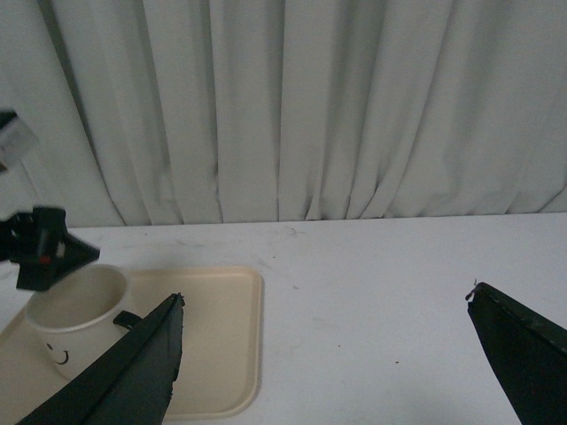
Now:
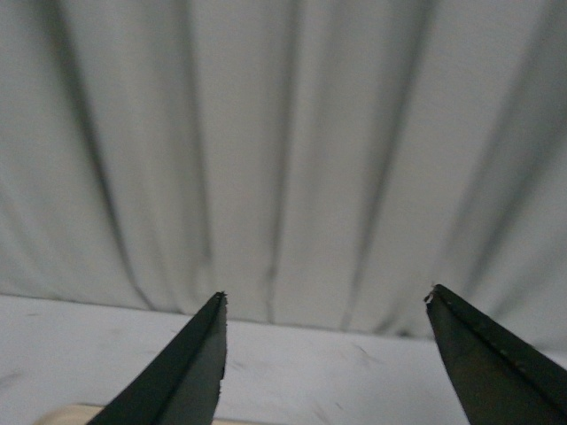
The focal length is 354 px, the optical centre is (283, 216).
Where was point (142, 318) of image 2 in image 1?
[118, 231]
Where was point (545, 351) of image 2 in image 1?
[417, 209]
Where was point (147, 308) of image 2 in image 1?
[121, 223]
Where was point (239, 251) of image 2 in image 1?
[188, 146]
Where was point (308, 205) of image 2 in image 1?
[230, 100]
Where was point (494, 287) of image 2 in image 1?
[366, 152]
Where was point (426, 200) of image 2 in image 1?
[305, 86]
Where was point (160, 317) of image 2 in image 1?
[133, 229]
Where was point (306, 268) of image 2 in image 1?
[238, 155]
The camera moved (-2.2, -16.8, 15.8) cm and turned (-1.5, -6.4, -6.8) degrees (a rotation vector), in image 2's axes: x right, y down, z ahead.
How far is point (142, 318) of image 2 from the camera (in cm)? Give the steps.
In image 1: (118, 231)
Lens distortion: small
Without the rotation = (118, 231) rotated by (1.5, 6.4, 6.8) degrees = (164, 205)
Shift in y = 205 - 318 = -113 px
Pixels from centre = 205 - 216 = -11 px
Depth = (focal length * move down - pixels from centre * move ahead) / shift = (354 * (-16.8) - (-11) * 15.8) / (-113) = (-5947.2 - (-173.8)) / (-113) = -5773.4 / (-113) = 51.1 cm
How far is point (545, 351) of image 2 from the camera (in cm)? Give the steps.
In image 1: (417, 209)
Lens distortion: small
Without the rotation = (417, 209) rotated by (1.5, 6.4, 6.8) degrees = (465, 218)
Shift in y = 218 - 351 = -133 px
Pixels from centre = 218 - 216 = 2 px
Depth = (focal length * move down - pixels from centre * move ahead) / shift = (354 * (-16.8) - 2 * 15.8) / (-133) = (-5947.2 - 31.6) / (-133) = -5978.8 / (-133) = 45.0 cm
